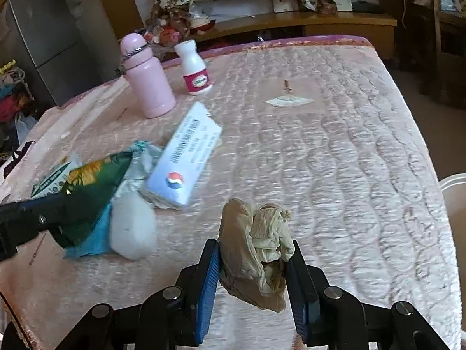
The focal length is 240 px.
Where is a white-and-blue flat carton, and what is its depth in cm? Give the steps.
Location: (183, 163)
Edge pixels: (165, 146), (203, 169)
Size in the image = sqrt((203 - 165)^2 + (169 - 146)^2) = 44 px
Physical size: about 4.7 cm
Distance from the camera = focal length * physical size / size in the image = 240 * 4.7 / 44 = 25.6 cm
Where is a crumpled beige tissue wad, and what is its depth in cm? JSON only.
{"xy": [258, 245], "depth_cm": 9.7}
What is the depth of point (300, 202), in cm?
21.7
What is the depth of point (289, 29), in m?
1.17
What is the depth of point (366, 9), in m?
1.05
